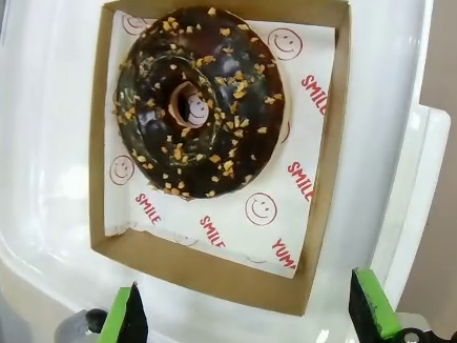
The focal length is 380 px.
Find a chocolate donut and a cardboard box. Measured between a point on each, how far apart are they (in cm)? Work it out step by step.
Chocolate donut: pixel (231, 97), depth ≈ 15.7 cm
Cardboard box: pixel (178, 264), depth ≈ 20.9 cm
Offset across the image ≈ 8.9 cm
Depth offset = 20.9 - 15.7 = 5.2 cm
Straight-line distance = sqrt(offset across the image^2 + depth offset^2) = sqrt(8.9^2 + 5.2^2) = 10.3 cm
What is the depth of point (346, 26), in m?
0.156
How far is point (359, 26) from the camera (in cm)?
16.6
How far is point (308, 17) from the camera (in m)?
0.167
